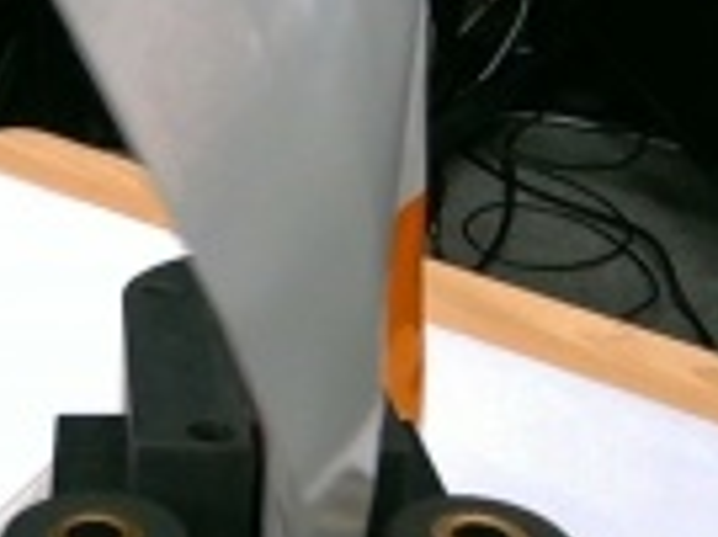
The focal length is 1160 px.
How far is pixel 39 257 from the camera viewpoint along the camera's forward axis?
1.352 feet

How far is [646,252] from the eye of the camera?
168.9 cm

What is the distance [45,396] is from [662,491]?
0.595 feet

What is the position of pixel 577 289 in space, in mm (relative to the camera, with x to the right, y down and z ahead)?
(276, 30, 1608)

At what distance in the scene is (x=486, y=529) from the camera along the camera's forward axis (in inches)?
3.03

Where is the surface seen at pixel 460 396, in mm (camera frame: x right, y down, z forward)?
(29, 40, 369)

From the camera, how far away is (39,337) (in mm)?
374

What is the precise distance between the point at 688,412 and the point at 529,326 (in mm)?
60

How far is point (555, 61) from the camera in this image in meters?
1.94

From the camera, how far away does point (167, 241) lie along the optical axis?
1.398 feet

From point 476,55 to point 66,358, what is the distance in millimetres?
1539

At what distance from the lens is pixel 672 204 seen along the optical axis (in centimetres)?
179.9

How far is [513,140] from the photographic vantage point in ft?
6.31

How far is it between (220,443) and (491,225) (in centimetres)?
165.3

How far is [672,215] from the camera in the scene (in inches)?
70.09

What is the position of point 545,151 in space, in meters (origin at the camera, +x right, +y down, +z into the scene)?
(0.278, -0.181, 1.910)
